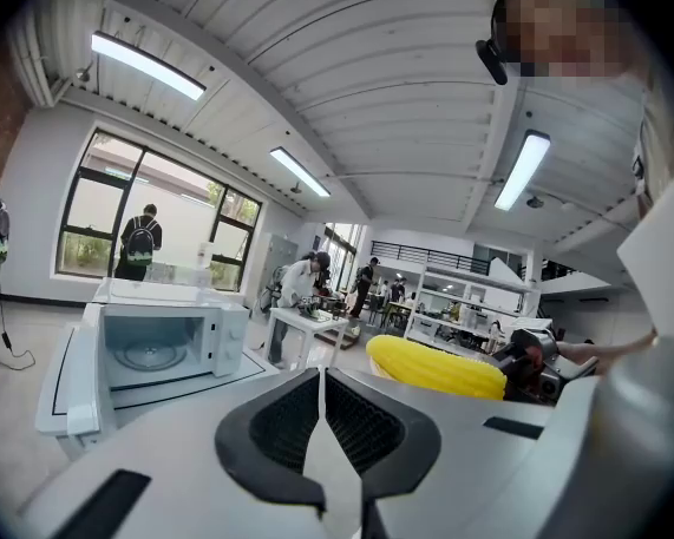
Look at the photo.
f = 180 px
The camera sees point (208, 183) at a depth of 2.7 m.
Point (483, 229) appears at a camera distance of 3.0 m.
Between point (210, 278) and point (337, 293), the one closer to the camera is point (210, 278).
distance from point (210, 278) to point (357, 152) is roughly 2.9 m
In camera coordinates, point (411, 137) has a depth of 1.7 m.
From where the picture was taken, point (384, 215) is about 3.9 m away.
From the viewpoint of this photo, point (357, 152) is 2.2 m away.
